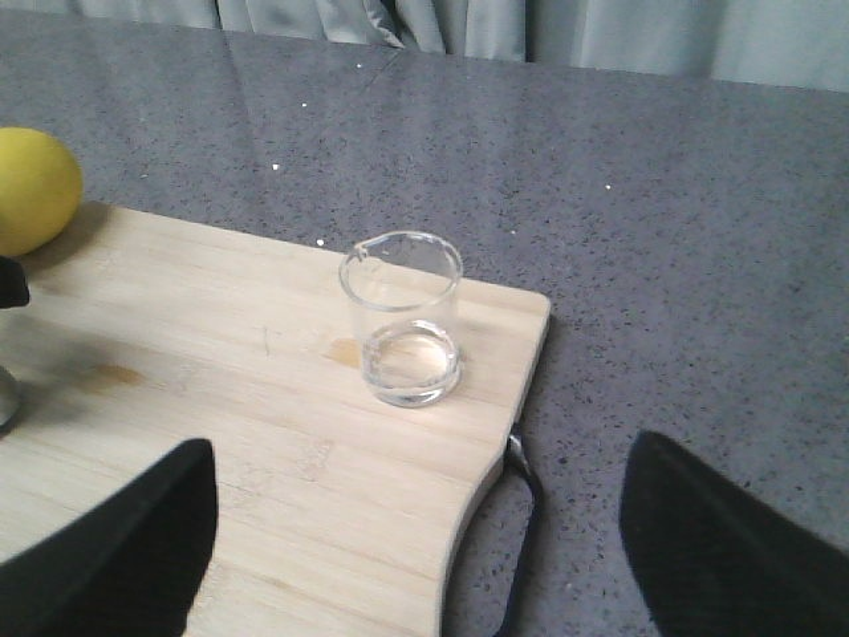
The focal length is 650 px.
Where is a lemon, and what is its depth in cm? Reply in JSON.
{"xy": [40, 171], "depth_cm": 34.2}
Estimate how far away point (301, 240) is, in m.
0.40
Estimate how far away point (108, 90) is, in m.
0.58
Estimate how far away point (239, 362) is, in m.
0.30
